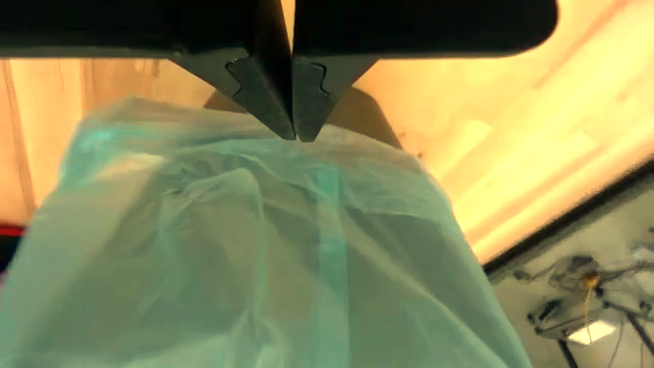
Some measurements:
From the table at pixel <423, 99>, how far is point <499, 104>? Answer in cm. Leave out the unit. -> 7.1
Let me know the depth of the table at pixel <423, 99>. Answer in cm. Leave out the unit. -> 29.4
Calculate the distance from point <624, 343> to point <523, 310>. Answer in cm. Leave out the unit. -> 72.4
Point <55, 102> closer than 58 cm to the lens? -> yes
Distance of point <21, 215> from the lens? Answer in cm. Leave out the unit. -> 39.4
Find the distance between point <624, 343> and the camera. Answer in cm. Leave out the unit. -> 247.4
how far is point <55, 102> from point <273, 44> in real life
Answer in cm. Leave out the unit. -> 31.4
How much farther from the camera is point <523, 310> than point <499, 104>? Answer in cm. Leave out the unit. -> 229.8
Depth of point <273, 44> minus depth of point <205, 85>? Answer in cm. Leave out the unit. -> -20.6
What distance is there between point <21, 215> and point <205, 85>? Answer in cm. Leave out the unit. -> 31.1
